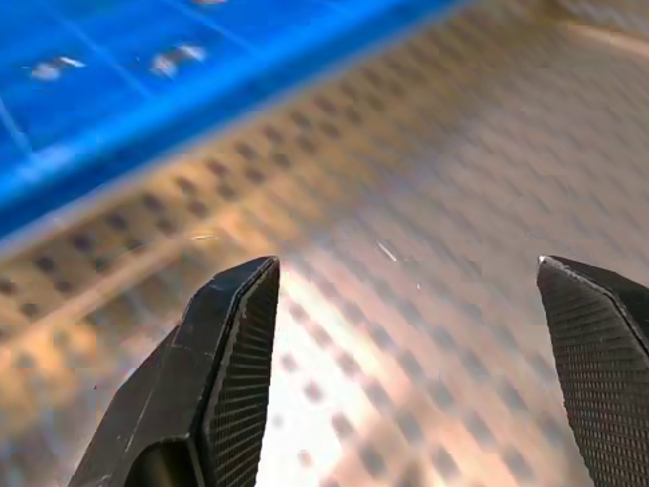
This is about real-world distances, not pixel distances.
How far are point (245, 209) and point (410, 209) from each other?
0.07 metres

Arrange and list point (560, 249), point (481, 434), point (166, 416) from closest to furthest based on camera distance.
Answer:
point (166, 416), point (481, 434), point (560, 249)

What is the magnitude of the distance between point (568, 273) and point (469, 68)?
0.21m

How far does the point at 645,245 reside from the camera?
186 mm

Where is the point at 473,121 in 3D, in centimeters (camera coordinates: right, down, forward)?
(7.1, -5.9, 24.7)

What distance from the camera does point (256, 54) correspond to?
230mm

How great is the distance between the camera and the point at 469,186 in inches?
8.64

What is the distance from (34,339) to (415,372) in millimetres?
135

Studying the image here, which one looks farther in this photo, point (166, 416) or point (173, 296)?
point (173, 296)

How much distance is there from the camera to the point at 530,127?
0.24 m

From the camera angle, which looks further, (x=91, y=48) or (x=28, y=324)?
(x=91, y=48)

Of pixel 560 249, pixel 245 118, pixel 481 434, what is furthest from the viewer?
pixel 245 118

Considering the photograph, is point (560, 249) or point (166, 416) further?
point (560, 249)

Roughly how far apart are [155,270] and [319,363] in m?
0.08

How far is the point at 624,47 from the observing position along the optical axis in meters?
0.27

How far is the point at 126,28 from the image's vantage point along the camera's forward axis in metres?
0.32

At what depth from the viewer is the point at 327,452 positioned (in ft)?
0.52

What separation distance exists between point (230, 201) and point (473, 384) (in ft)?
0.41

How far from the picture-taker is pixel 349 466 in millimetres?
155

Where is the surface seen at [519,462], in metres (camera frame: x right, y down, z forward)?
(0.054, 0.061, 0.147)

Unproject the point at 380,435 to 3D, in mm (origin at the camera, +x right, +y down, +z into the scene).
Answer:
(17, 57, 159)

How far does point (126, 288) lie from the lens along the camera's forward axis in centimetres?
20.3

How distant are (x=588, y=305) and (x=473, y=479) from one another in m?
0.08
